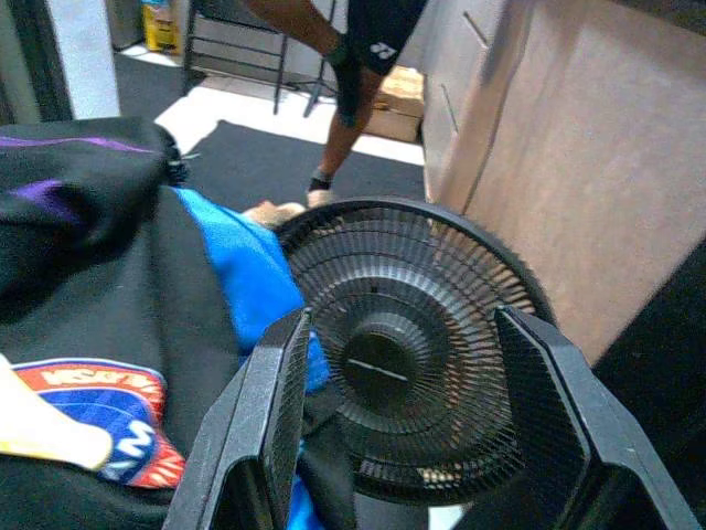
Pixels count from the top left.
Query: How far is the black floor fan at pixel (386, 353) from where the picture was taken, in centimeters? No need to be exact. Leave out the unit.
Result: 42
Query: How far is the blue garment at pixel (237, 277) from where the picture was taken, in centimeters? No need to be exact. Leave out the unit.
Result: 22
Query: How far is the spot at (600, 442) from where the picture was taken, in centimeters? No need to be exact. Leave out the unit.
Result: 7
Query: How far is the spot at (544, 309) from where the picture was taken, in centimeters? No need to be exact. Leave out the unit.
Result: 37
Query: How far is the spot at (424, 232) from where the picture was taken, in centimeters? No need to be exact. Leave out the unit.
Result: 38
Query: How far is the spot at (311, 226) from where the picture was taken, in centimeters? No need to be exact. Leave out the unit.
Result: 41
